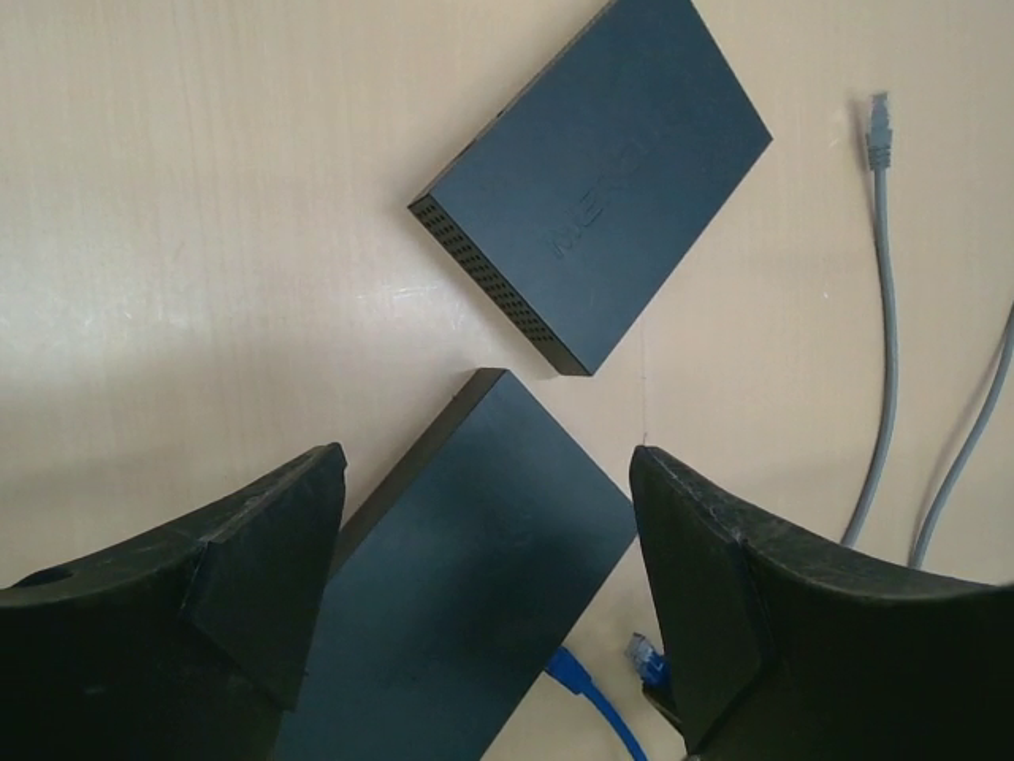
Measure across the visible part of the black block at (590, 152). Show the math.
Actual size: about 9.7 cm
Edges: (526, 88), (686, 248)
Size in the image = sqrt((686 - 526)^2 + (248 - 88)^2) = 226 px
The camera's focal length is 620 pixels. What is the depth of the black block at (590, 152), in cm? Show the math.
Distance = focal length * actual size / size in the image = 620 * 9.7 / 226 = 26.6 cm
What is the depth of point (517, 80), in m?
0.26
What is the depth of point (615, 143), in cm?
25.5
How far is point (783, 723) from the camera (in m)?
0.07
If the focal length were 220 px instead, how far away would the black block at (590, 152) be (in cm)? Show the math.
Distance = focal length * actual size / size in the image = 220 * 9.7 / 226 = 9.4 cm
